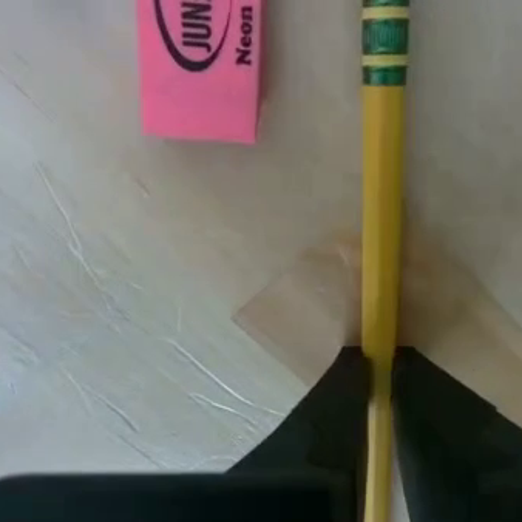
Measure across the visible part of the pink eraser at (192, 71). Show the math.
True size ≈ 1.4 cm
Endpoints: (139, 71), (260, 71)
Apparent size = 260 − 139 = 121 px
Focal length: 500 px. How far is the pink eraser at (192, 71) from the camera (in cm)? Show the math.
Depth = focal length × true size / apparent size = 500 × 1.4 / 121 = 5.8 cm
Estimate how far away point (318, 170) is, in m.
0.069
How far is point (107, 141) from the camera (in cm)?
6.5
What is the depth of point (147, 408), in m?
0.085
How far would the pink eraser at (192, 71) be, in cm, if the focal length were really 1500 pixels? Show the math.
Depth = focal length × true size / apparent size = 1500 × 1.4 / 121 = 17.4 cm
